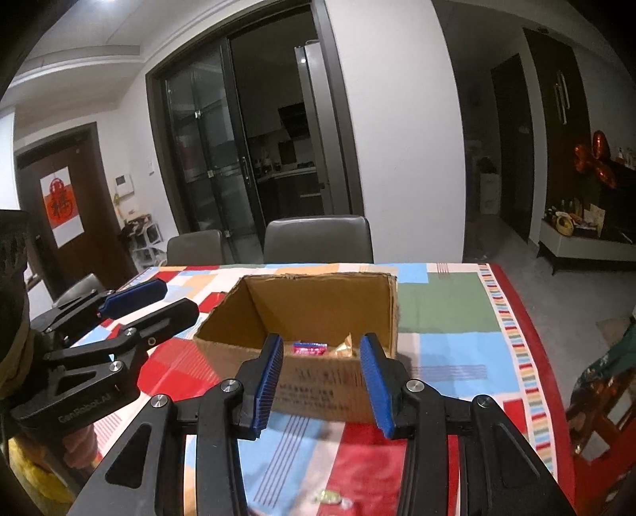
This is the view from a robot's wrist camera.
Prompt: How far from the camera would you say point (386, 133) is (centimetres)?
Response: 108.7

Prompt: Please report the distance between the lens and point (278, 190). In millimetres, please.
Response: 3520

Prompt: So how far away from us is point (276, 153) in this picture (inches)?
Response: 141.8

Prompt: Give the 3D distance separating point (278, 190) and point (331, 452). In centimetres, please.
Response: 365.2

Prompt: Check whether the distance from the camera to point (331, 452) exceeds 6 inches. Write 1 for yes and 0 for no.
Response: 1

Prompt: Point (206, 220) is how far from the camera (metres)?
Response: 1.860

